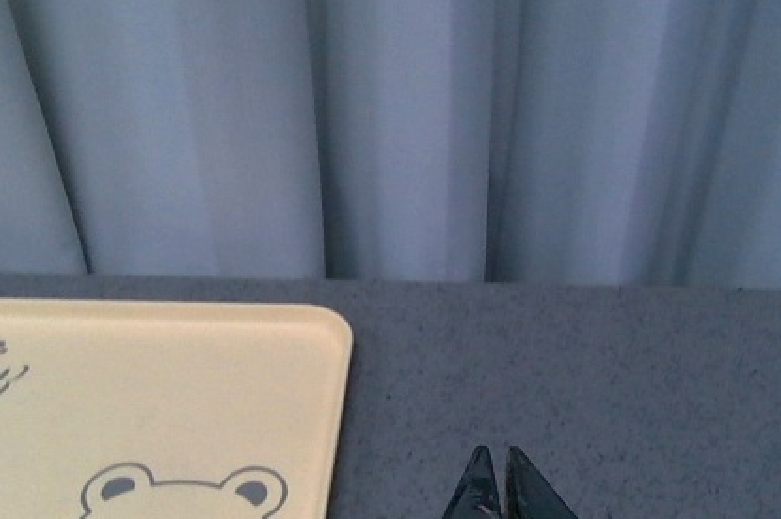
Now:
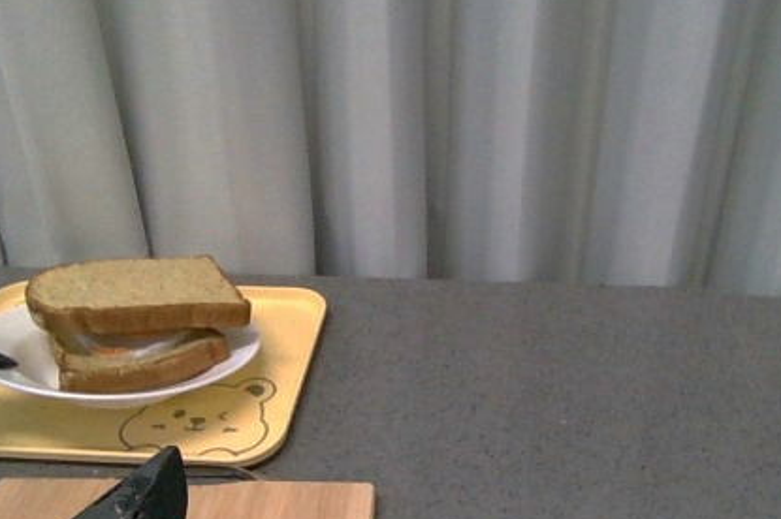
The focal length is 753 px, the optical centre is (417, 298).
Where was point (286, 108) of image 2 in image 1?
[285, 30]
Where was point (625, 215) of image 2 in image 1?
[776, 189]
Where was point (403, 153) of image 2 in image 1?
[462, 100]
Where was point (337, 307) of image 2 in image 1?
[366, 332]
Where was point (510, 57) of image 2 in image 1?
out of view
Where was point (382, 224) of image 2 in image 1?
[427, 206]
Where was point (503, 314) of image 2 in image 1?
[612, 340]
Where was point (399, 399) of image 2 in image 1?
hidden
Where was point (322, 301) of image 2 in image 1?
[346, 327]
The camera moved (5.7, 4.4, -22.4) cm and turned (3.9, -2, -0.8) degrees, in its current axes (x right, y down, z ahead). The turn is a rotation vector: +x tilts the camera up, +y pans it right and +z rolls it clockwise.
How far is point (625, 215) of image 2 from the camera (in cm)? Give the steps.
Match in image 1: (776, 189)
Lens distortion: small
Corrected for the turn = (776, 189) rotated by (-3.9, 2, 0.8) degrees = (807, 245)
Parallax in x = 807 − 625 = 182 px
Pixels from centre = 807 − 417 = 390 px
Depth = (focal length × move right − pixels from centre × move ahead) / parallax = (753 × 5.7 − 390 × (-22.4)) / 182 = (4292.1 − (-8736)) / 182 = 13028.1 / 182 = 71.6 cm
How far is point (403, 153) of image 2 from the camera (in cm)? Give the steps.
Match in image 1: (462, 100)
Lens distortion: small
Corrected for the turn = (462, 100) rotated by (-3.9, 2, 0.8) degrees = (490, 154)
Parallax in x = 490 − 403 = 87 px
Pixels from centre = 490 − 417 = 73 px
Depth = (focal length × move right − pixels from centre × move ahead) / parallax = (753 × 5.7 − 73 × (-22.4)) / 87 = (4292.1 − (-1635.2)) / 87 = 5927.3 / 87 = 68.1 cm
